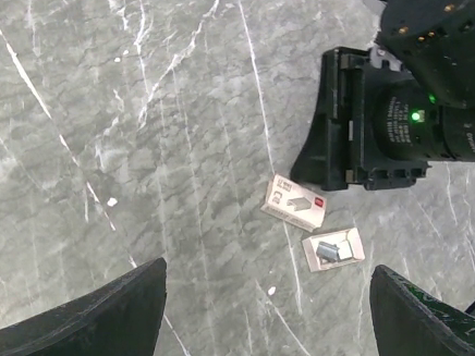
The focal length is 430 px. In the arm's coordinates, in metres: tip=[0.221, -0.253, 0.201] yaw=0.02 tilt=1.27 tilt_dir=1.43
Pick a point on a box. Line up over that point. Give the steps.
Box: at (291, 203)
Going straight down, the gripper lands at: (154, 324)
Offset right in the picture: about 0.101 m
Offset up in the picture: about 0.109 m
Picture right, in the arm's axes = (cos(yaw), sin(yaw)) = (cos(0.02), sin(0.02)) = (1.000, 0.020)
Picture up, in the arm's axes = (-sin(yaw), cos(yaw)) = (-0.020, 1.000)
Move = offset right * picture right + offset up * picture up = 0.101 * (1.000, 0.020) + 0.109 * (-0.020, 1.000) = (0.099, 0.111) m
New position = tip + move = (0.221, -0.253) + (0.099, 0.111) = (0.320, -0.142) m
Distance to move = sqrt(0.099^2 + 0.111^2) = 0.149 m
Lined up already (within 0.02 m)? 0.149 >= 0.02, so no
